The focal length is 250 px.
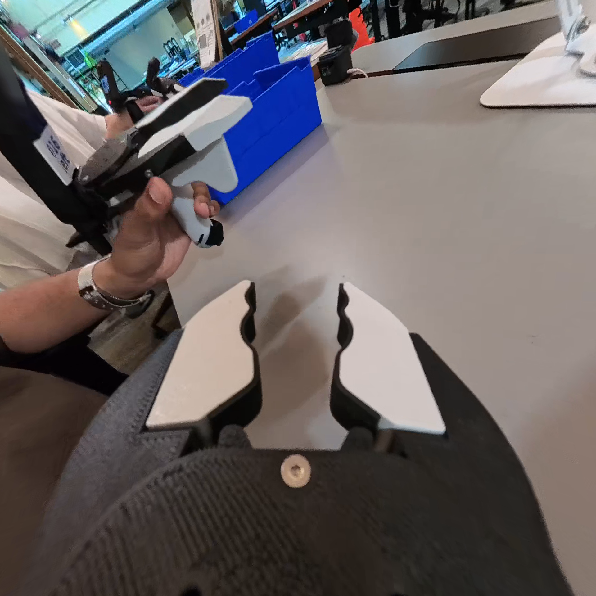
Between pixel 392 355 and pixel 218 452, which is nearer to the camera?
pixel 218 452

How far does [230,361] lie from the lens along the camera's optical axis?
8.0 centimetres

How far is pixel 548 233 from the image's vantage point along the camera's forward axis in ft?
0.632

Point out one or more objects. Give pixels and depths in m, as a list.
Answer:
- grey table (451, 225): 0.234 m

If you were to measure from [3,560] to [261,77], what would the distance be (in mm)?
766

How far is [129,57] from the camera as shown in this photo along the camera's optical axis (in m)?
4.816

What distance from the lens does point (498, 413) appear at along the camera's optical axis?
145mm

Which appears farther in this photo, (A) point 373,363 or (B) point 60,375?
(B) point 60,375

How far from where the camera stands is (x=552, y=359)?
0.149m

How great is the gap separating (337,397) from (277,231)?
0.303m

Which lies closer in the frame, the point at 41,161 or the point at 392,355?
the point at 392,355

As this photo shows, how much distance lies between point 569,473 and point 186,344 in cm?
18.8

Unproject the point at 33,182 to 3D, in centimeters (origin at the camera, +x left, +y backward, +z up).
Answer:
(19.4, -18.3, 8.5)

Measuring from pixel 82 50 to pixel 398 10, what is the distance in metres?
5.927

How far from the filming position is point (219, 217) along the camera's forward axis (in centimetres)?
45.4

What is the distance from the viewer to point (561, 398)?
0.138 meters

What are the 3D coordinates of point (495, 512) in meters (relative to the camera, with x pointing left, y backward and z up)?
(-0.038, -0.049, -0.042)

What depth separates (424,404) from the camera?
6.8cm
